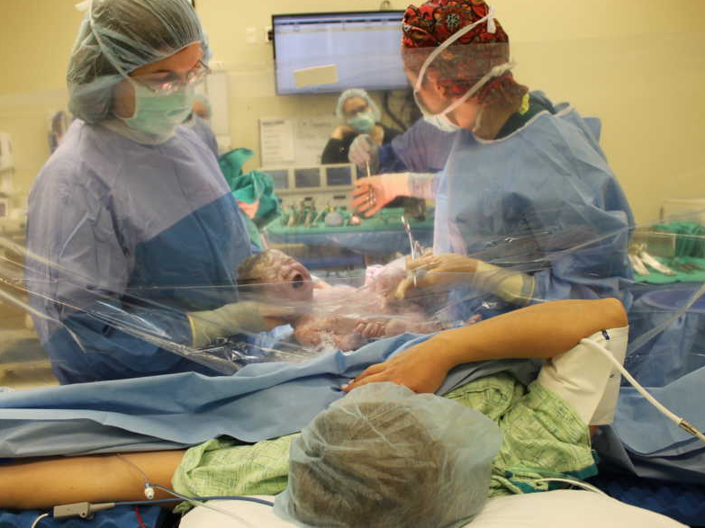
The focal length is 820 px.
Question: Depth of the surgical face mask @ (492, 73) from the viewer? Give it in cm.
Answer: 171.1

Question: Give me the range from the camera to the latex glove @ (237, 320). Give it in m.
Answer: 1.677

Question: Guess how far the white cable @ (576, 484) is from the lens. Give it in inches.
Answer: 57.3

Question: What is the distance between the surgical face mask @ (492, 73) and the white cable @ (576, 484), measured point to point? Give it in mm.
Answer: 831

